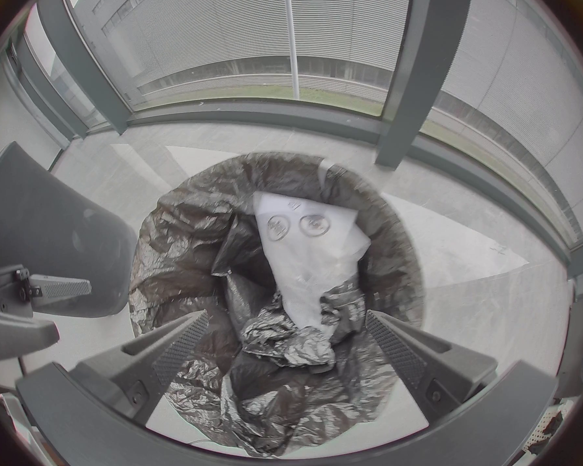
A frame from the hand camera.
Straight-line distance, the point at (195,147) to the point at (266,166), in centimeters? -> Looks like 55.4cm.
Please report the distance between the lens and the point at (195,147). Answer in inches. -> It's about 20.2in away.
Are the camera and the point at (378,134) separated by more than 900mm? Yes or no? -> no
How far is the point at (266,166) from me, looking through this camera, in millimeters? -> 141mm, roughly.
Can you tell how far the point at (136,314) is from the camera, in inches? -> About 4.1in from the camera.
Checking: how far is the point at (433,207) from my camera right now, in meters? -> About 0.358m.
